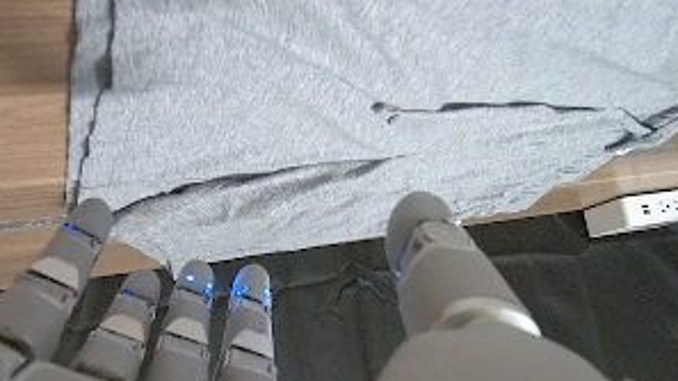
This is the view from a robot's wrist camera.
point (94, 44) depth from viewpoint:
189 mm
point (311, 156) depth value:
362 mm
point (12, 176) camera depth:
278 mm
